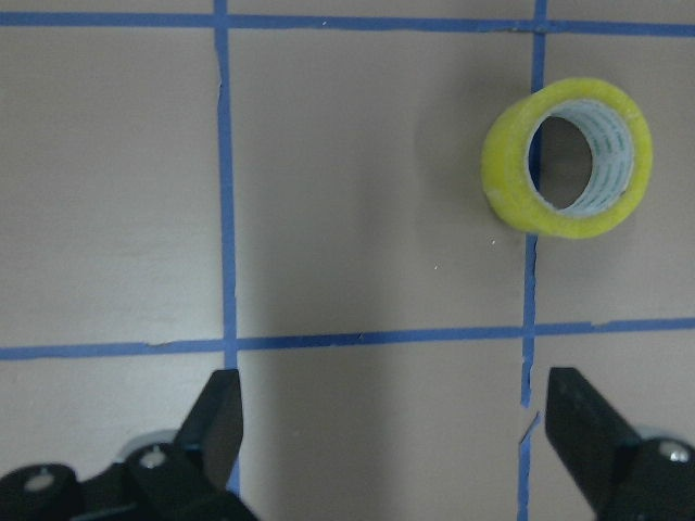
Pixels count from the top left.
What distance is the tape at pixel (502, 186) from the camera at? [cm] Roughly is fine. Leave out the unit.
36
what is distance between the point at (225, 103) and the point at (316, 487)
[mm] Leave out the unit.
309
